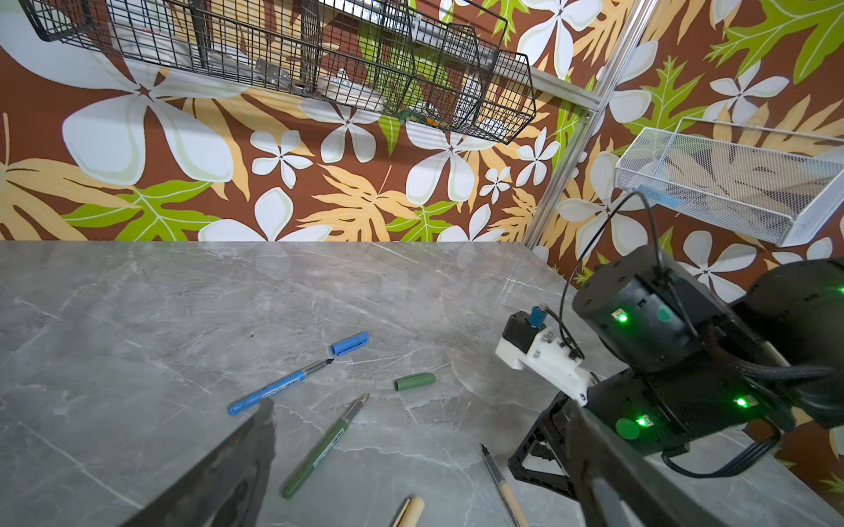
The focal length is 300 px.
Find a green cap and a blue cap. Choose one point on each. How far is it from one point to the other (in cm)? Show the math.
Green cap: pixel (423, 379), depth: about 40.2 cm
Blue cap: pixel (358, 341), depth: about 42.6 cm
Gap in the image plane: about 10.2 cm
Depth gap = 42.6 - 40.2 = 2.4 cm
Straight-line distance = sqrt(gap in the image plane^2 + depth gap^2) = sqrt(10.2^2 + 2.4^2) = 10.5 cm
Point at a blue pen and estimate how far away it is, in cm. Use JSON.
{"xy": [294, 377], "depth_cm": 35.4}
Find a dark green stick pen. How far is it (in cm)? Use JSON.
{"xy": [318, 454], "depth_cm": 29.7}
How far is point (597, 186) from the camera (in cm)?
76.5
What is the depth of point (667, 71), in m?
0.626
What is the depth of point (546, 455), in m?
0.294
